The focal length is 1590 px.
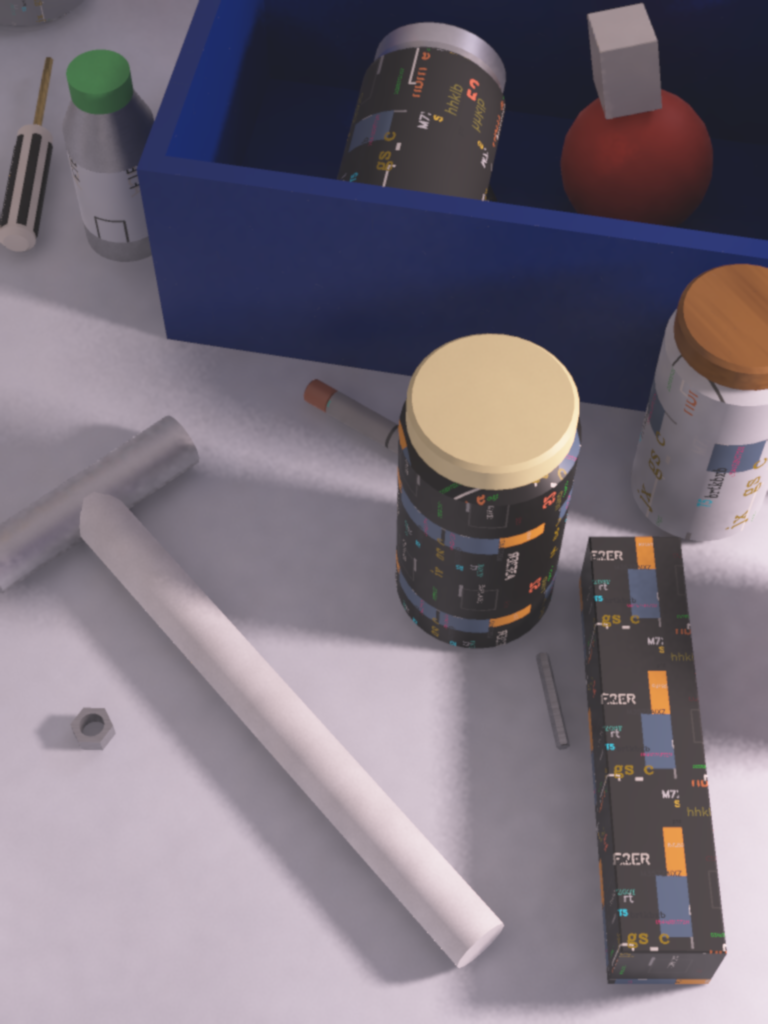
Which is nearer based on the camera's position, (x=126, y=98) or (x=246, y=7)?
(x=126, y=98)

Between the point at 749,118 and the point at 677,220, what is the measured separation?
3.90 inches

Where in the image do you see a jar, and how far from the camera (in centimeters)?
(484, 488), 60.1 centimeters

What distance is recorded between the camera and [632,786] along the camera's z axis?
63.2 centimetres

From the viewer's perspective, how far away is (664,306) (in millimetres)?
715

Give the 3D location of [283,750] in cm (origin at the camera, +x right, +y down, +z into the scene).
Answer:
(-4.2, 9.9, 66.3)

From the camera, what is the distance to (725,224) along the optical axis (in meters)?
0.843

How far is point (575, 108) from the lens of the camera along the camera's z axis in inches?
34.54

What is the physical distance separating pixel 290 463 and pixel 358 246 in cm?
11.2

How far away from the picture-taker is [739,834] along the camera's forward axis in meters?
0.666

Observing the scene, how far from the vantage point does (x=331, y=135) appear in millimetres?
877

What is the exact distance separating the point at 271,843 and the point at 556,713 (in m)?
0.134

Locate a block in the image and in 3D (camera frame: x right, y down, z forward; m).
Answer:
(625, 61), at (0.114, -0.214, 0.756)

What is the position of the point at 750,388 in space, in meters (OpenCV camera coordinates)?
(0.147, -0.050, 0.640)

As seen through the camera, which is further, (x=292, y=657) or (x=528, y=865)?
(x=292, y=657)

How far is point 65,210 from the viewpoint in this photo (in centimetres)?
85.1

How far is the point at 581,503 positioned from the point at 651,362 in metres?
0.074

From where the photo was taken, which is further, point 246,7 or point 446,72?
point 246,7

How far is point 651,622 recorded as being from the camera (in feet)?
2.204
